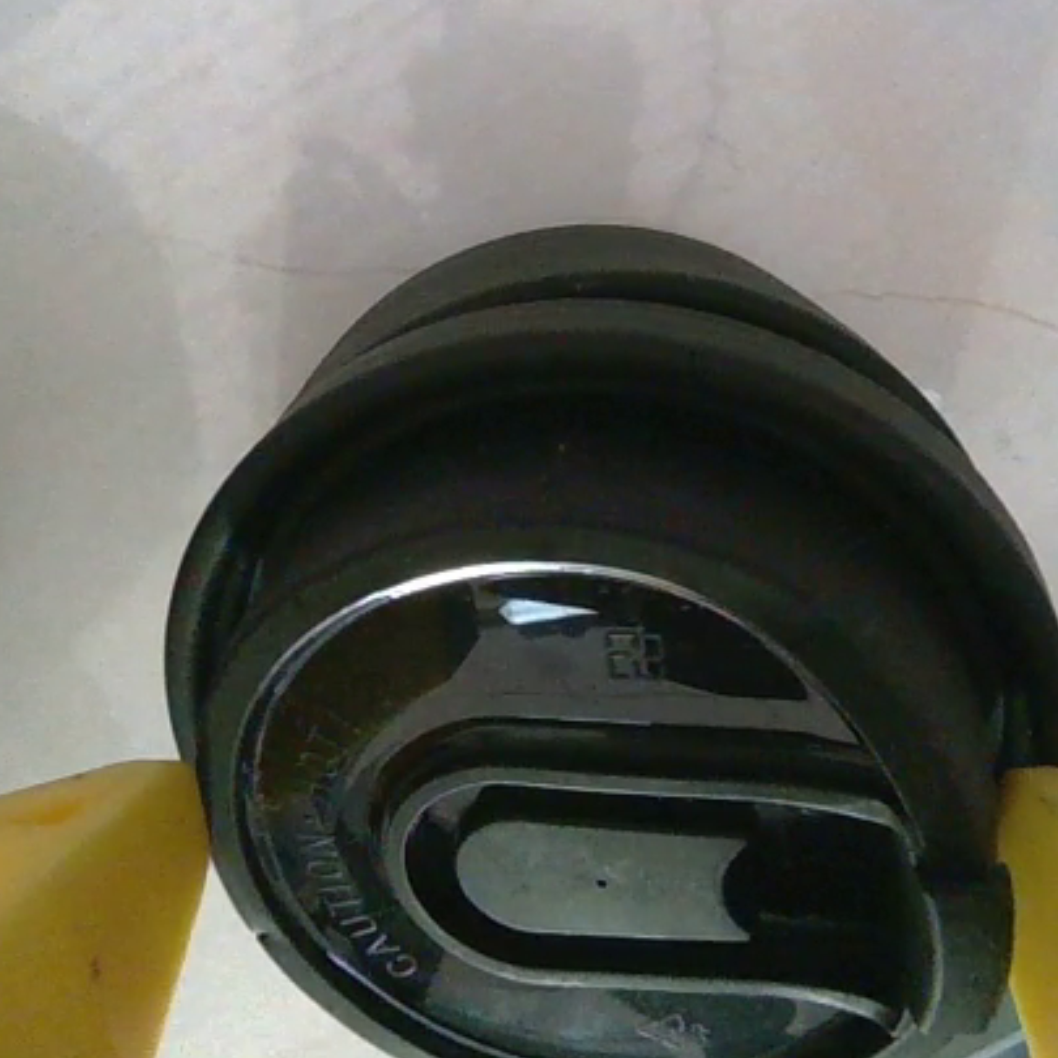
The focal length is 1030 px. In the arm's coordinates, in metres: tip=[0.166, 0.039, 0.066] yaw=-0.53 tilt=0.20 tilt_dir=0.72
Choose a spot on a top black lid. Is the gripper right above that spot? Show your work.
Top black lid: at (617, 683)
Where the gripper would land: (597, 816)
Gap right in the picture ≈ 0.002 m
Gap up in the picture ≈ 0.016 m
Picture right, in the arm's axes = (cos(yaw), sin(yaw)) = (cos(-0.53), sin(-0.53)) = (0.863, -0.506)
Picture up, in the arm's axes = (-sin(yaw), cos(yaw)) = (0.506, 0.863)
Move = gap right * picture right + gap up * picture up = 0.002 * (0.863, -0.506) + 0.016 * (0.506, 0.863) = (0.010, 0.013) m
New position = tip + move = (0.166, 0.039) + (0.010, 0.013) = (0.176, 0.052) m
Length of the move = sqrt(0.010^2 + 0.013^2) = 0.016 m
Lined up (within 0.02 m)? 0.016 < 0.02, so yes
